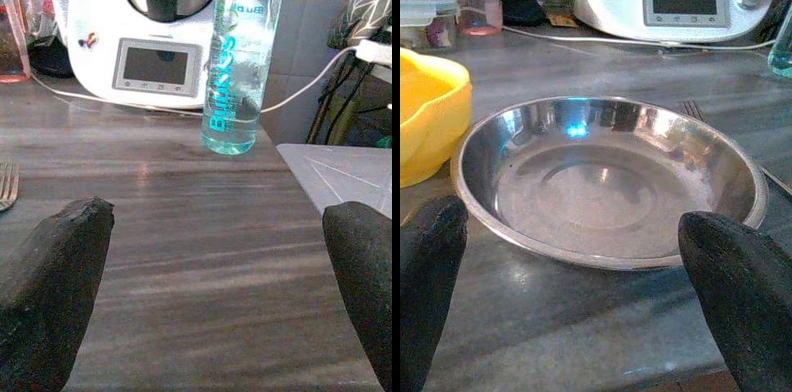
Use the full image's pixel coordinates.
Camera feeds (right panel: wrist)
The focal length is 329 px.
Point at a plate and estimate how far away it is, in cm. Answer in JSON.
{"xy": [608, 184], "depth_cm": 20.2}
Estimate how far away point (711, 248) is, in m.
0.08
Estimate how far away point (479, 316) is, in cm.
13.1
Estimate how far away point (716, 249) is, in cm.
8.2
